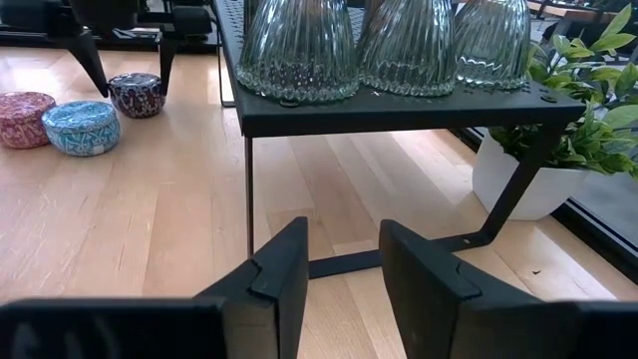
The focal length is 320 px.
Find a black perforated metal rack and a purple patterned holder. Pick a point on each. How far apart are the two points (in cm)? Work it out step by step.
Black perforated metal rack: pixel (375, 111), depth ≈ 16.2 cm
Purple patterned holder: pixel (138, 99), depth ≈ 38.3 cm
Difference in the image plane ≈ 25.1 cm
Depth difference = 38.3 - 16.2 = 22.1 cm
Total distance = sqrt(difference in the image plane^2 + depth difference^2) = sqrt(25.1^2 + 22.1^2) = 33.4 cm
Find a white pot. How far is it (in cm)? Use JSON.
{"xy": [554, 184], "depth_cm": 27.9}
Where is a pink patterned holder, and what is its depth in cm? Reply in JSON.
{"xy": [25, 106], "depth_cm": 31.8}
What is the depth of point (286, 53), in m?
0.154
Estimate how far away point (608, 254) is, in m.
0.288
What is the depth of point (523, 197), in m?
0.296
